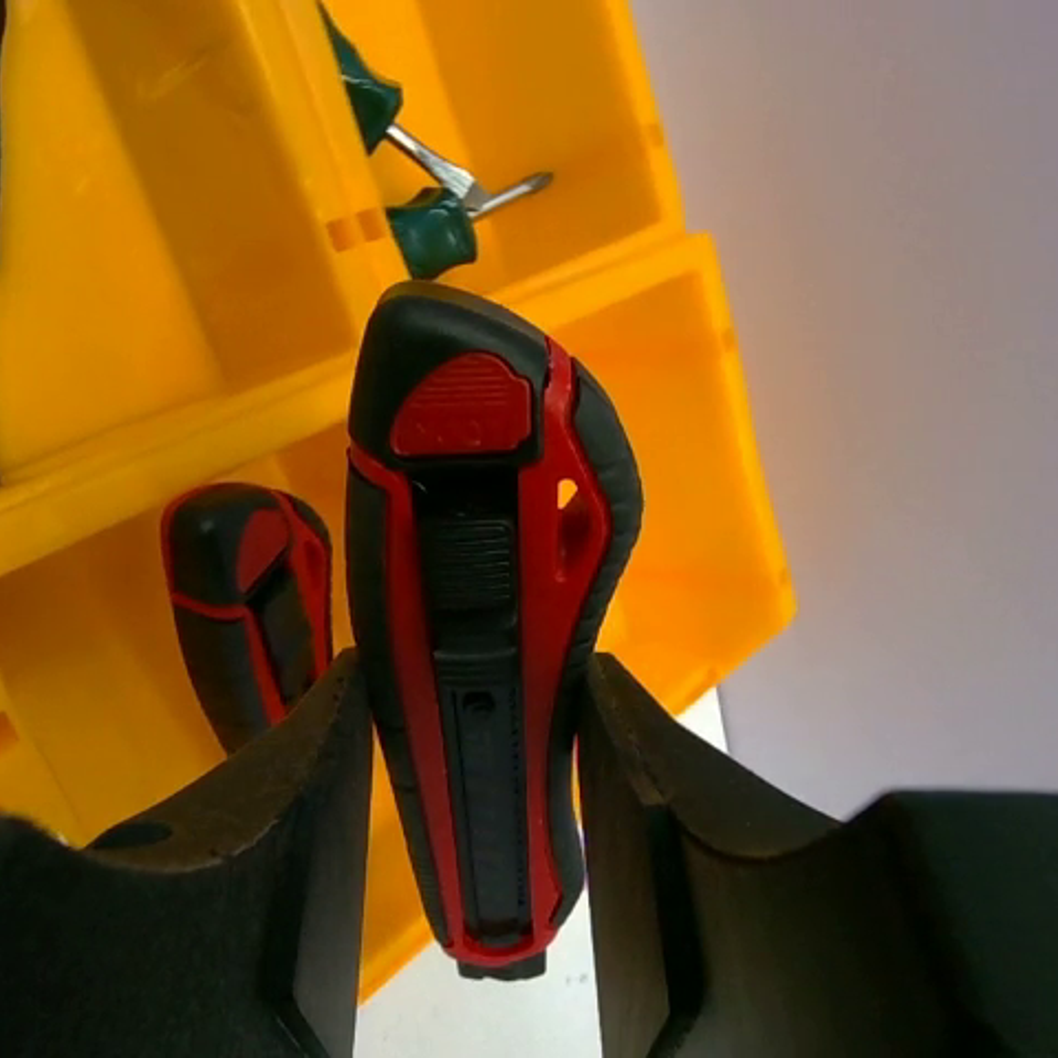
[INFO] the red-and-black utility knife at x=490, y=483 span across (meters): 0.034
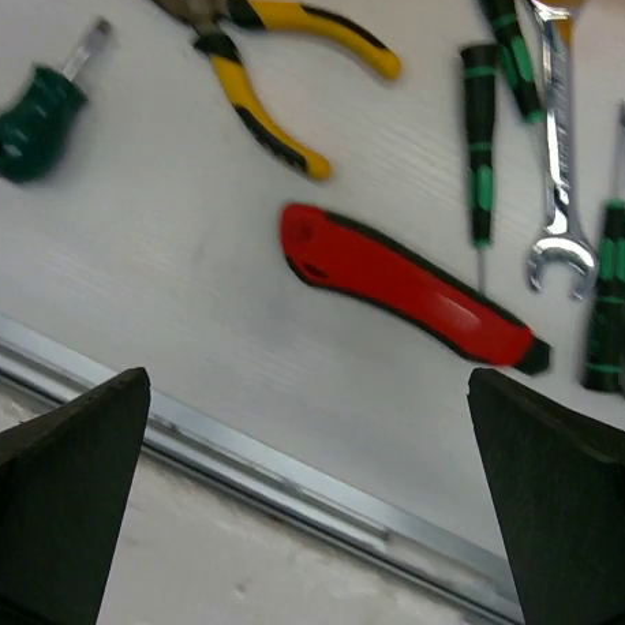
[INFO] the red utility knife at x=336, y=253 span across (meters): 0.031
